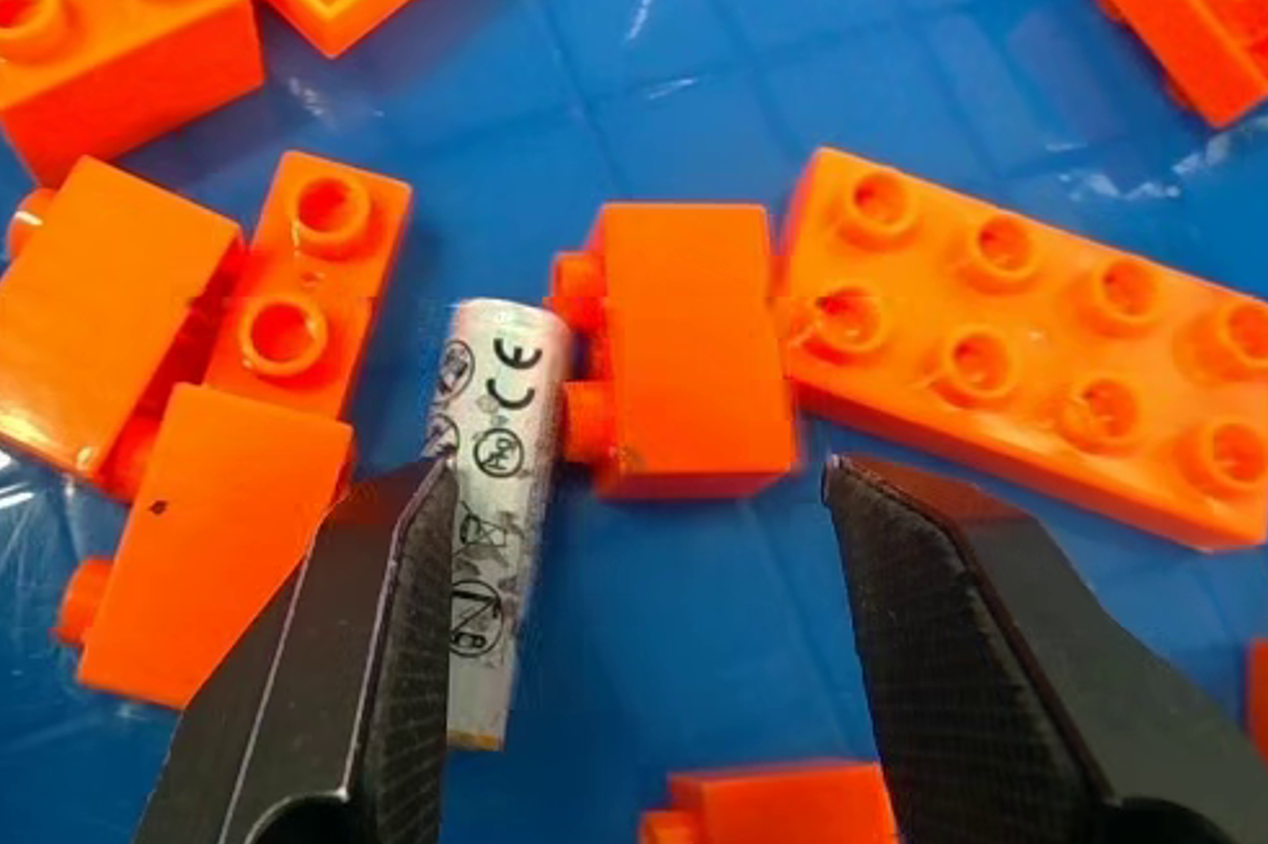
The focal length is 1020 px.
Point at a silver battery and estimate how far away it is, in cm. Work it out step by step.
Pixel: (489, 512)
Opposite edges: (451, 746), (512, 303)
Size in the image = sqrt((512 - 451)^2 + (746 - 303)^2) = 447 px
True size ≈ 4.8 cm
Distance from the camera = focal length * true size / size in the image = 1020 * 4.8 / 447 = 11.0 cm
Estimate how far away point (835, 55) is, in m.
0.146
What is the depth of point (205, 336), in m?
0.110
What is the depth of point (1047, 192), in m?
0.144
